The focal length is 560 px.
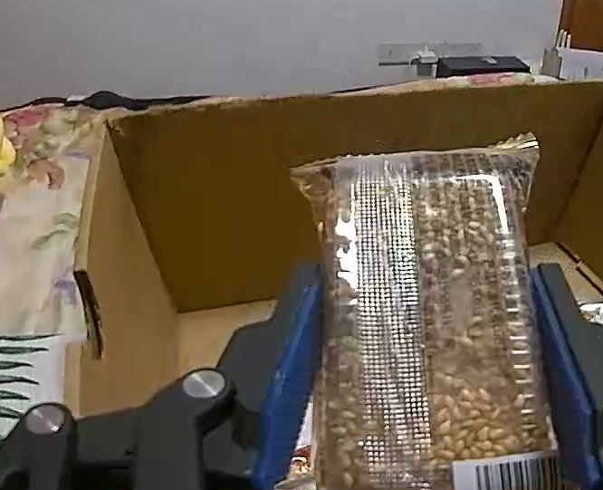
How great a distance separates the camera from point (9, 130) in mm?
990

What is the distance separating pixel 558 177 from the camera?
0.33 meters

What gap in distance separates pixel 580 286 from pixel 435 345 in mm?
271

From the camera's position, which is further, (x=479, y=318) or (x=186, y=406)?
(x=479, y=318)

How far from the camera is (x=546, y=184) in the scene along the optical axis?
0.33 meters

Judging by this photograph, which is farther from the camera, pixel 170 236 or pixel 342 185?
pixel 170 236

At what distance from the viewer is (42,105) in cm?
110.0

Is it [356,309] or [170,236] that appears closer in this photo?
[356,309]

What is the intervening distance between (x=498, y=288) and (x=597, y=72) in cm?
198.7

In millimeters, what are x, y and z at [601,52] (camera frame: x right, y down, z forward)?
(1083, -685, 1721)

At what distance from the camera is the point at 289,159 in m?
0.28

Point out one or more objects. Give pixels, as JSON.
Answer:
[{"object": "clear seed packet", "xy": [435, 330]}]

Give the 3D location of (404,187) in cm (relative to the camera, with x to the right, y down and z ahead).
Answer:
(2.3, -1.3, 12.3)

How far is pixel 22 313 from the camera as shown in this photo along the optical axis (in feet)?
2.16

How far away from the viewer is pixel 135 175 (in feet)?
0.87

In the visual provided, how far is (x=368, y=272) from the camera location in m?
0.12

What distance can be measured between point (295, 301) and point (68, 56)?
75.40 inches

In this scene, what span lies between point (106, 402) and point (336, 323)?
0.08 meters
